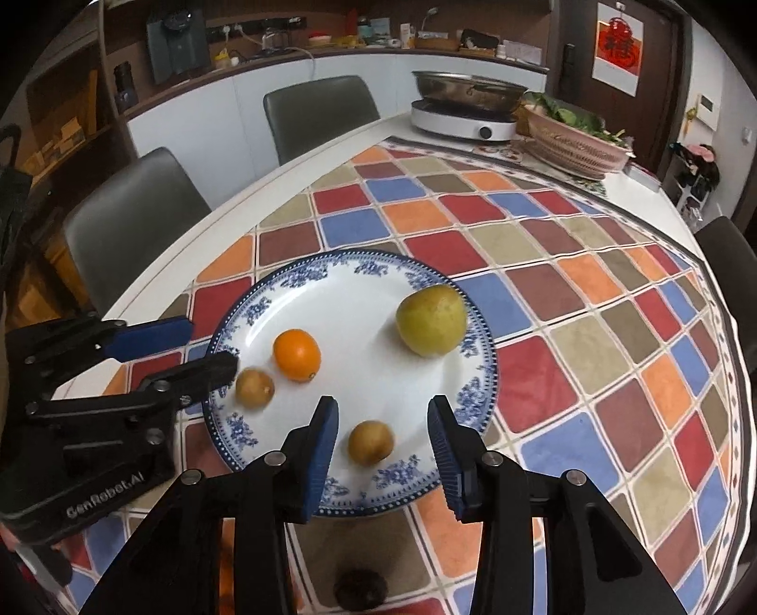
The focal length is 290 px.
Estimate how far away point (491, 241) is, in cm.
29.3
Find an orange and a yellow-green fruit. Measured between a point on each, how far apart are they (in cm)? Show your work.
Orange: at (295, 349), depth ≈ 18.5 cm
Yellow-green fruit: at (432, 319), depth ≈ 17.8 cm
Offset in the image plane ≈ 8.9 cm
Depth offset = 18.5 - 17.8 = 0.7 cm
Distance = sqrt(offset in the image plane^2 + depth offset^2) = sqrt(8.9^2 + 0.7^2) = 8.9 cm
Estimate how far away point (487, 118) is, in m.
0.453
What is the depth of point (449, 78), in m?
0.411
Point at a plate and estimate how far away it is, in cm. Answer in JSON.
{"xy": [343, 295], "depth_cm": 24.3}
